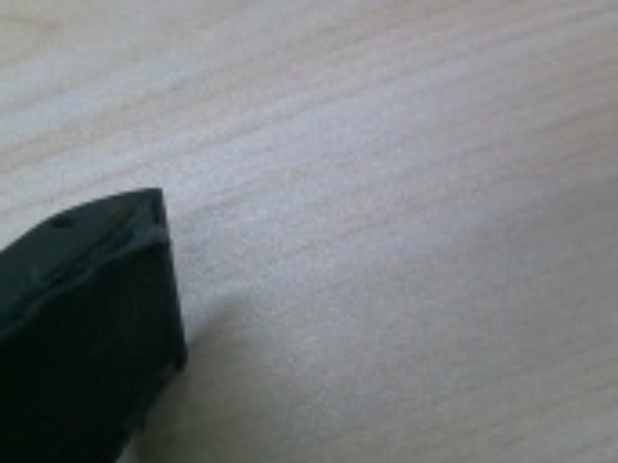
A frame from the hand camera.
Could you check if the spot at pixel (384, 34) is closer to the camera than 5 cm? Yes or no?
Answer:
no
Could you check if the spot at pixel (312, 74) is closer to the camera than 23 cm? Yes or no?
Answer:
yes
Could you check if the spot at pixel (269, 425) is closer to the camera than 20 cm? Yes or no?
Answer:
yes
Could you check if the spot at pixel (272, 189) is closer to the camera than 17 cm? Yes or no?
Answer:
yes
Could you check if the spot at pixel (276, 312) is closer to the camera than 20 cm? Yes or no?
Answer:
yes
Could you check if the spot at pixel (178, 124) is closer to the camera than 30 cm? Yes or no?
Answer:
yes
